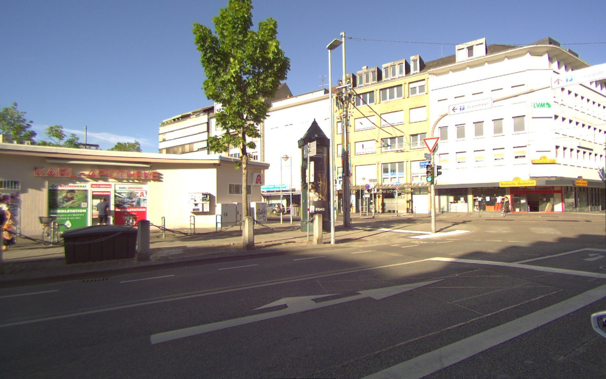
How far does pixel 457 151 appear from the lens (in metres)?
35.5

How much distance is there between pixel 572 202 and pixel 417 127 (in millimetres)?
18373

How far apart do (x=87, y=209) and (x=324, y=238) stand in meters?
12.3

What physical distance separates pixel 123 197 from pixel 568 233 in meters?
20.8

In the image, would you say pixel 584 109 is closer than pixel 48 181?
No

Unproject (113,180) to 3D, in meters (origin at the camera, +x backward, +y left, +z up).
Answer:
(-16.35, 10.09, 0.58)

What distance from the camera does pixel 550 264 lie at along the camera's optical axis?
22.8 feet

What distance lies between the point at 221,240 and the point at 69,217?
927cm

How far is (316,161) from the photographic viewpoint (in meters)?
15.0

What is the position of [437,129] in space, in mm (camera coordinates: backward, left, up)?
(-36816, -15642, 7132)

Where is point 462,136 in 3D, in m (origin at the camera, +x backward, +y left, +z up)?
(-35.30, -17.89, 6.04)

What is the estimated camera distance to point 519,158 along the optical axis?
1263 inches

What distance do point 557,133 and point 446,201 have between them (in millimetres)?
12817

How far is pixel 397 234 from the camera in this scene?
46.3 feet

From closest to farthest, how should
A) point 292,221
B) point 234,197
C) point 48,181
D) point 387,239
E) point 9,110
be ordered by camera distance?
point 387,239
point 48,181
point 234,197
point 292,221
point 9,110

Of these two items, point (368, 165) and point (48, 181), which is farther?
point (368, 165)

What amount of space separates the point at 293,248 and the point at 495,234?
355 inches

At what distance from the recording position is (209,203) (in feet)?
59.1

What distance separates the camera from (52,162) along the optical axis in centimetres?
1485

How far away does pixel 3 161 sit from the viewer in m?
13.9

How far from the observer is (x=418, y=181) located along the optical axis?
37.9 m

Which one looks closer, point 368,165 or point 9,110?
point 9,110

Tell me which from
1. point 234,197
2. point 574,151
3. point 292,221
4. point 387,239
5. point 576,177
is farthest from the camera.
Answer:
point 574,151
